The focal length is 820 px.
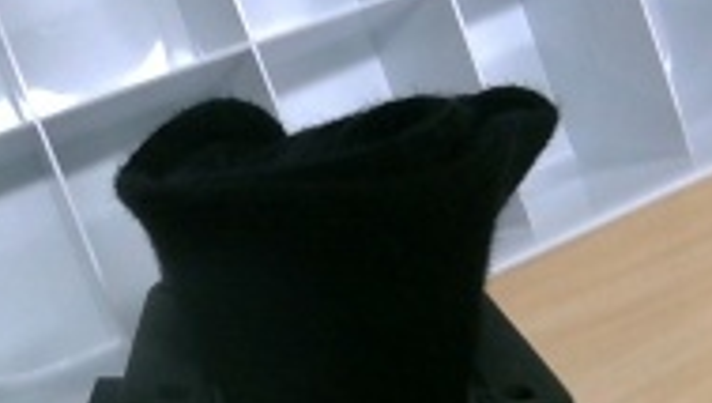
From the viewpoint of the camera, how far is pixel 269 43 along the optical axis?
0.230 meters

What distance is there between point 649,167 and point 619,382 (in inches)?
3.92

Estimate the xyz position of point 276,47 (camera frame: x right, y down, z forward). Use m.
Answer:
(-0.024, -0.044, 0.240)

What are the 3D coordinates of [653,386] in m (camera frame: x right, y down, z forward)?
(0.116, 0.074, 0.340)

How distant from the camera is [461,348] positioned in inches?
3.31

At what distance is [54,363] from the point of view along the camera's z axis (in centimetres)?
24.4

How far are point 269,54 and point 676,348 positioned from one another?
0.208 metres

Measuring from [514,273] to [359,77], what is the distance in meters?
0.094

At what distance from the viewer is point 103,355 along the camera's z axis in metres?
0.249

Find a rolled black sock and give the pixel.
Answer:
[337, 284]

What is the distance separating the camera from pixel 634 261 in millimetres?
340

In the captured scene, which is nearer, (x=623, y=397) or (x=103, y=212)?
(x=103, y=212)

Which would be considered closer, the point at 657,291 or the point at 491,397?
the point at 491,397

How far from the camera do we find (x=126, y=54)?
262mm

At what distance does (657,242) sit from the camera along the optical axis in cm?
34.5

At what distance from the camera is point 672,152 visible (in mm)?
281

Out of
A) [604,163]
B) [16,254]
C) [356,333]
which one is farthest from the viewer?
[604,163]

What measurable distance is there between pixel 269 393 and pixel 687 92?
286 mm
